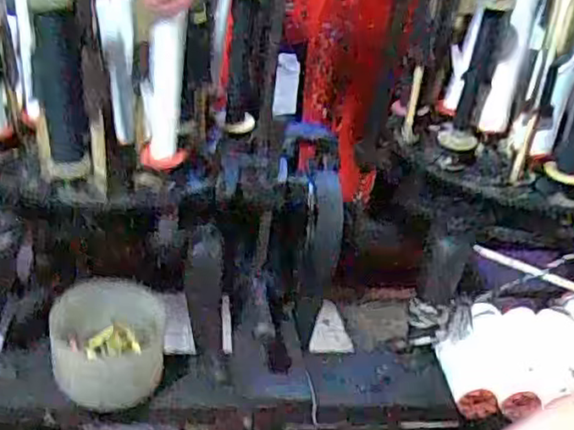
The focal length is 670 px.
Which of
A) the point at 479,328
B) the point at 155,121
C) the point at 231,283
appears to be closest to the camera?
the point at 155,121

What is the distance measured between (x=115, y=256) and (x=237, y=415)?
0.218 metres

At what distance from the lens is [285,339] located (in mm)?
756

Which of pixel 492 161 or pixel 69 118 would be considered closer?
pixel 69 118

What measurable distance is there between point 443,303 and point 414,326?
41mm

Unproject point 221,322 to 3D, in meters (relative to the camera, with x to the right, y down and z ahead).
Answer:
(-0.073, 0.119, 0.731)

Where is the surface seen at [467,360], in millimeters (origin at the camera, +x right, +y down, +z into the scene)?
(216, 176, 818)

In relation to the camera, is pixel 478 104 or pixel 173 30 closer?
pixel 173 30

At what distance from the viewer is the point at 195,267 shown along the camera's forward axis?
27.77 inches

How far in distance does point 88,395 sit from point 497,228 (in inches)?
18.19

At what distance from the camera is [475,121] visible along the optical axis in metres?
0.749

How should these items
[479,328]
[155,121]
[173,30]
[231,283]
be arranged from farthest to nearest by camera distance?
[479,328] → [231,283] → [155,121] → [173,30]

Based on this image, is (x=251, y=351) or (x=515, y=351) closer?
(x=251, y=351)

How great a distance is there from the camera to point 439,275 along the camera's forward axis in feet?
2.486

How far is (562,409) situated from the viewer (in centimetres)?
42.8

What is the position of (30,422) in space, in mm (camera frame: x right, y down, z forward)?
(-281, 227, 689)

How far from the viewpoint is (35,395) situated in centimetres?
68.3

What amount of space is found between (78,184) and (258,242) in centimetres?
20.5

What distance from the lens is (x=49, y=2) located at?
53.3 centimetres

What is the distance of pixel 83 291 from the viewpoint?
26.48 inches

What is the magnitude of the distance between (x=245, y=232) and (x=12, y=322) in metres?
0.299

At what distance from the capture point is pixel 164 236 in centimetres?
67.4

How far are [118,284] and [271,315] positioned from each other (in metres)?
0.175
